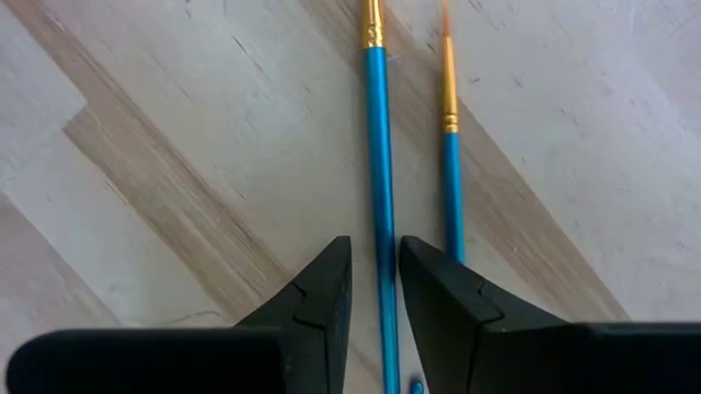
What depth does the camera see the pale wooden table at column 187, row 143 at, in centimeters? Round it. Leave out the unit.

11

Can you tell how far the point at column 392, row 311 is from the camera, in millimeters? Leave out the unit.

112

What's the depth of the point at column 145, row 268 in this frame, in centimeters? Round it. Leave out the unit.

12

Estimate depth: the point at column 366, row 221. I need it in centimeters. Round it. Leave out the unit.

11

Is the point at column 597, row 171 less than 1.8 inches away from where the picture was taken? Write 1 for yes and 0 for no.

0

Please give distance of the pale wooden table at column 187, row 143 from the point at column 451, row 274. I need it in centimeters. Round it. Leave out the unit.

9

